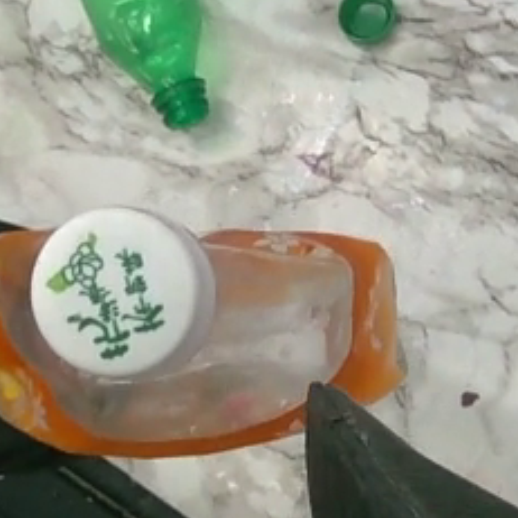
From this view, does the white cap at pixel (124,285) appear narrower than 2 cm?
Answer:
no
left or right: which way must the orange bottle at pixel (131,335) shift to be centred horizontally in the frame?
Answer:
right
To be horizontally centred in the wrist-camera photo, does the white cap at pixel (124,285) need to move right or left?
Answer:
right
